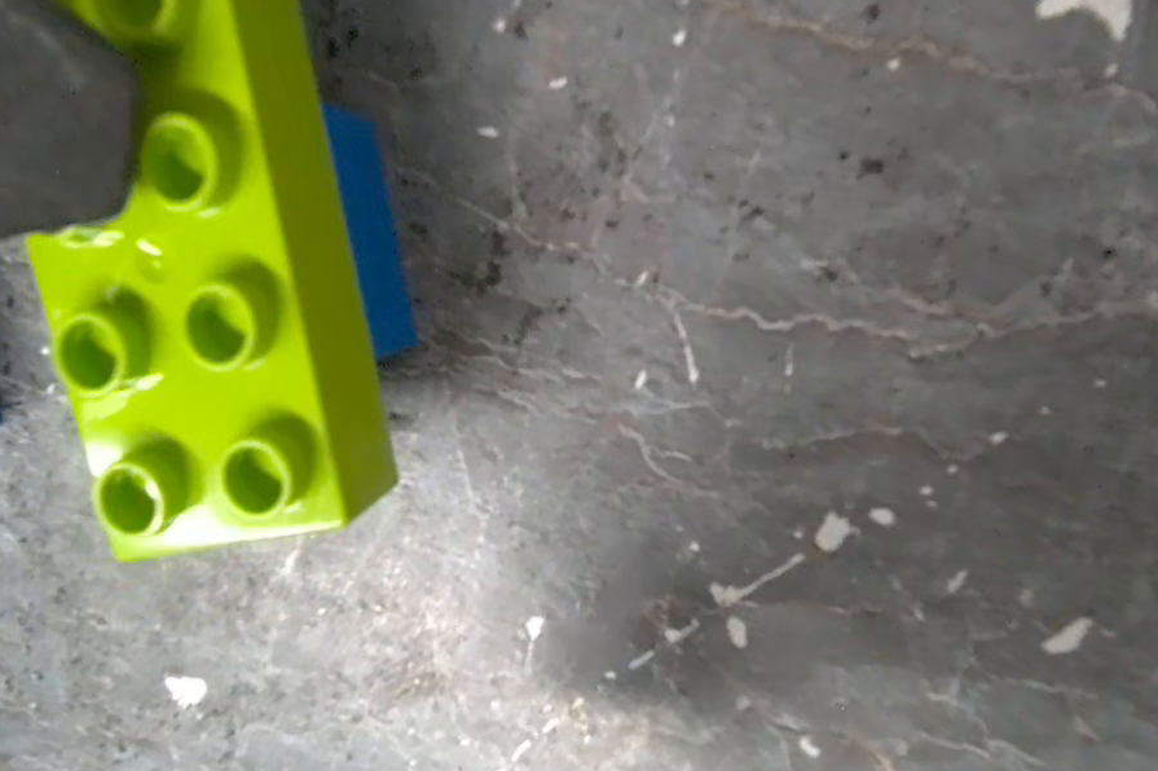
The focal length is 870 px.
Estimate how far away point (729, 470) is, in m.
0.13
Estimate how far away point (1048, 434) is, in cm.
12.3
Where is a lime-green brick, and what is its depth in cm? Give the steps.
Location: (206, 314)
Endpoints: (33, 263), (339, 199)
Apparent span = √((339 − 33)² + (263 − 199)²) = 313 px
Real span ≈ 3.5 cm
Depth = focal length × real span / apparent span = 870 × 3.5 / 313 = 9.7 cm
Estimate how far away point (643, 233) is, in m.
0.13
